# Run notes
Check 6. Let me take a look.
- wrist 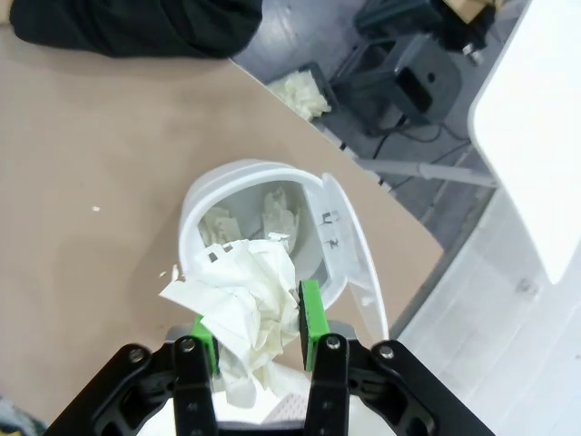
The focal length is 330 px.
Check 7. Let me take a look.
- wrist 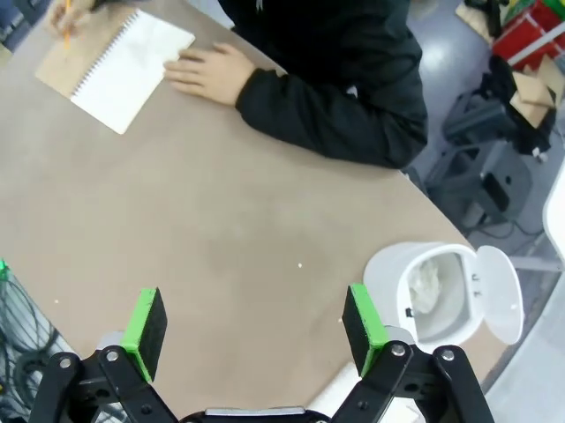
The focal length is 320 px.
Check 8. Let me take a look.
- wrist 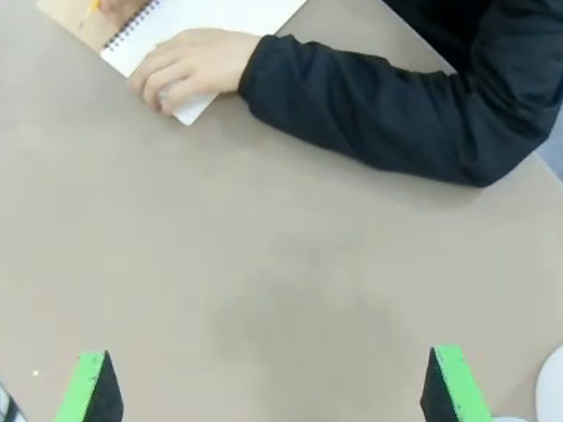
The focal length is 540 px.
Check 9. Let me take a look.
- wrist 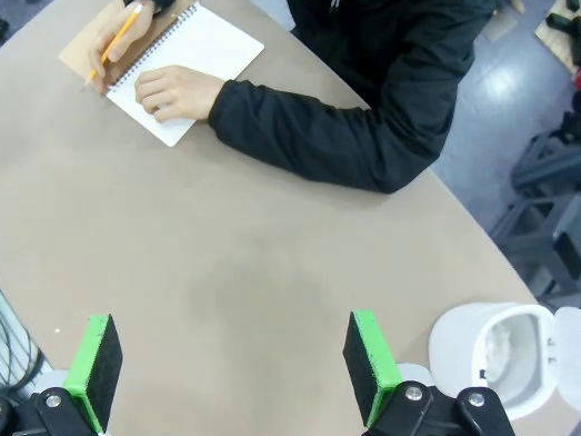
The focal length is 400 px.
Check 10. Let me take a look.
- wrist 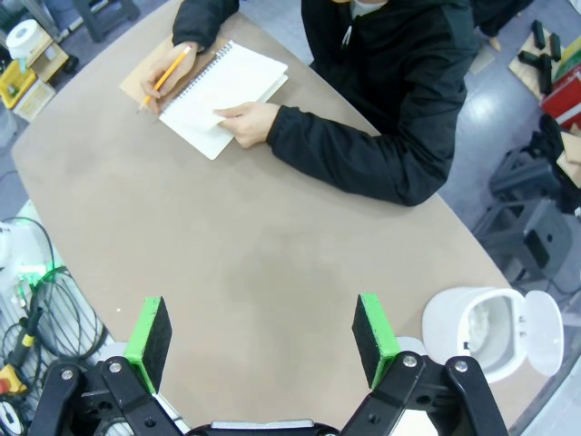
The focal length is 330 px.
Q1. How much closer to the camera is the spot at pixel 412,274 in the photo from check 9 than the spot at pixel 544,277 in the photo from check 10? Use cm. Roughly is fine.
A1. 49

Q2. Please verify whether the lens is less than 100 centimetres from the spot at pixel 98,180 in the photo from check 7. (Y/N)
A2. Y

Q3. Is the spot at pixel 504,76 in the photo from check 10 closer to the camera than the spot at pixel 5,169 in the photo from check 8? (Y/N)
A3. N

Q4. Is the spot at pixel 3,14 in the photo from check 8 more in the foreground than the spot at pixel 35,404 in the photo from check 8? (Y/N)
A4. N

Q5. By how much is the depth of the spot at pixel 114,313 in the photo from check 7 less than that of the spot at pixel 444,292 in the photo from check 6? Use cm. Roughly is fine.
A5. 110

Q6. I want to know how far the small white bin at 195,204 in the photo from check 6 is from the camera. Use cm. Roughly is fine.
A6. 23

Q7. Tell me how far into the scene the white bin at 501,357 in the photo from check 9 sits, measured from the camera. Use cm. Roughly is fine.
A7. 48

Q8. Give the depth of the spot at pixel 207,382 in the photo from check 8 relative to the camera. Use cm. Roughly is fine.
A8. 51

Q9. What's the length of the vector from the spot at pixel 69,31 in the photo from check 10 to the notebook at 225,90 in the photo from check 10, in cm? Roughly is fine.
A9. 202

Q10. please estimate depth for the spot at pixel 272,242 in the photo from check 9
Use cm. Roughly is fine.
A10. 53

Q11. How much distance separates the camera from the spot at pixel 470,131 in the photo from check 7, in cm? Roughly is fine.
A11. 127

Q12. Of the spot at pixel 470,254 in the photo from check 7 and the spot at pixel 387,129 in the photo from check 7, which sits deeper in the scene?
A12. spot at pixel 387,129 in the photo from check 7

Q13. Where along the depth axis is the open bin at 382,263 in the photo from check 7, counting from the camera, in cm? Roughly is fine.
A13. 43

